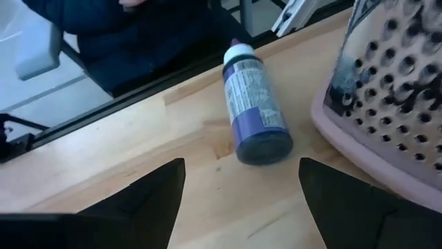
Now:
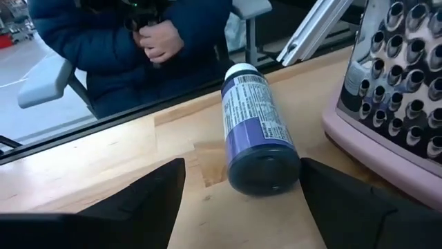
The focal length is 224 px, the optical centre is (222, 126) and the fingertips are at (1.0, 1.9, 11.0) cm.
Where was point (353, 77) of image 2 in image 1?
[344, 75]
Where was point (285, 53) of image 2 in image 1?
[280, 22]
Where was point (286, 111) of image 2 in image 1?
[281, 89]
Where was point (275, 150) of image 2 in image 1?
[272, 136]
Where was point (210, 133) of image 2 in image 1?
[216, 111]
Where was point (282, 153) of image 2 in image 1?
[278, 138]
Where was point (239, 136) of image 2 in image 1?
[243, 124]
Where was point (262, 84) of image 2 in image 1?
[258, 70]
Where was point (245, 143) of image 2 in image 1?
[248, 131]
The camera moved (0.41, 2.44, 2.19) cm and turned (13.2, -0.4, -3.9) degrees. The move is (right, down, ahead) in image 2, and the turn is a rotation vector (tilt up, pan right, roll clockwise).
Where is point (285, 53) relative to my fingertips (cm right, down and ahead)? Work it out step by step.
Same point in image 1: (280, 22)
Lens distortion: small
Without the rotation = (280, 22) rotated by (-13.2, 0.4, 3.9) degrees = (282, 83)
Parallax in y = 83 - 53 = 30 px
Pixels from centre = 83 - 126 = -43 px
Depth = (focal length × move down - pixels from centre × move ahead) / parallax = (224 × 2.44 - (-43) × 2.19) / 30 = (546.56 - (-94.17)) / 30 = 640.73 / 30 = 21.4 cm
Right of the camera = (x - centre x) × depth / focal length = (285 - 222) × 21.4 / 224 = 6.0 cm
Down from the camera = (y - centre y) × depth / focal length = (53 - 126) × 21.4 / 224 = -7.0 cm
Offset = (right, down, depth) - fingertips = (6.0, -7.0, 21.4) - (1.0, 1.9, 11.0) = (5.0, -8.9, 10.4) cm
Between the fingers? no
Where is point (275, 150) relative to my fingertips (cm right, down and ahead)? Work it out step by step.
Same point in image 1: (272, 136)
Lens distortion: small
Without the rotation = (272, 136) rotated by (-13.2, 0.4, 3.9) degrees = (273, 193)
Parallax in y = 193 - 150 = 43 px
Pixels from centre = 193 - 126 = 67 px
Depth = (focal length × move down - pixels from centre × move ahead) / parallax = (224 × 2.44 - 67 × 2.19) / 43 = (546.56 - 146.73) / 43 = 399.83 / 43 = 9.3 cm
Right of the camera = (x - centre x) × depth / focal length = (275 - 222) × 9.3 / 224 = 2.2 cm
Down from the camera = (y - centre y) × depth / focal length = (150 - 126) × 9.3 / 224 = 1.0 cm
Offset = (right, down, depth) - fingertips = (2.2, 1.0, 9.3) - (1.0, 1.9, 11.0) = (1.2, -0.9, -1.7) cm
Between the fingers? maybe
